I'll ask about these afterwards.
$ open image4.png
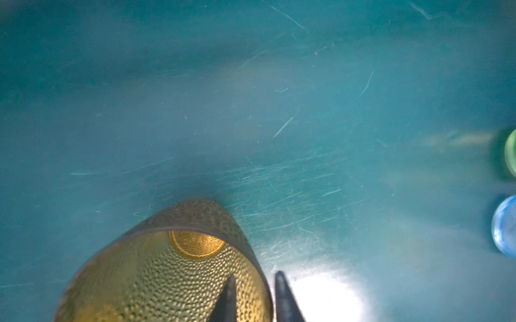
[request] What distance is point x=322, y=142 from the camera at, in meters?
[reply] ~0.175 metres.
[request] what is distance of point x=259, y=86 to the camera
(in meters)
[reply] ~0.169 metres.
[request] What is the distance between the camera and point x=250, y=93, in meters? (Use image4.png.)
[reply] ~0.168 metres.
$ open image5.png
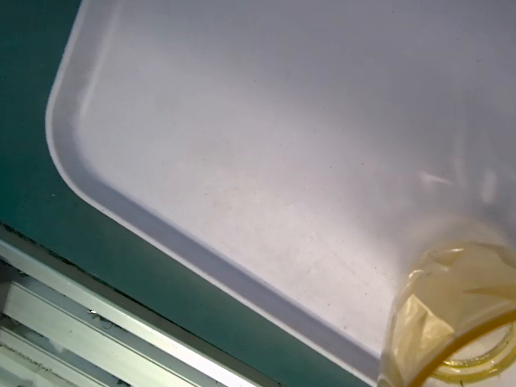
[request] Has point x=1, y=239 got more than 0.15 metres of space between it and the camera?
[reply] Yes.
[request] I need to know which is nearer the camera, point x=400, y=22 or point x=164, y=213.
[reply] Point x=400, y=22.
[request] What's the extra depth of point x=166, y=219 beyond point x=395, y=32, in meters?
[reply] ~0.055 metres.
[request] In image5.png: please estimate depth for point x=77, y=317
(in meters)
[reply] ~0.254 metres.
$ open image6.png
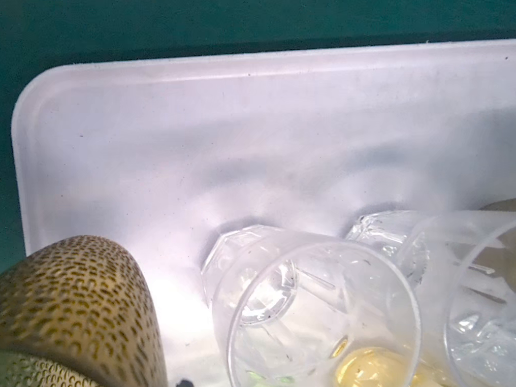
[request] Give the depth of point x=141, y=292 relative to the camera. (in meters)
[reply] ~0.120 metres.
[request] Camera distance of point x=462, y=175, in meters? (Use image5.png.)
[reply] ~0.156 metres.
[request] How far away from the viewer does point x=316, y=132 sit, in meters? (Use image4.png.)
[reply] ~0.174 metres.
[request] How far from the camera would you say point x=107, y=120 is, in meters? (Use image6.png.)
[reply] ~0.187 metres.
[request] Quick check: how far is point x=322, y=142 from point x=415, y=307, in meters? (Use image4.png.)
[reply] ~0.185 metres.
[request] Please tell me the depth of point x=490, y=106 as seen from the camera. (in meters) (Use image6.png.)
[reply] ~0.283 metres.
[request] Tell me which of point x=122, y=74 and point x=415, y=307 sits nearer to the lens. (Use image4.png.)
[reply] Point x=122, y=74.
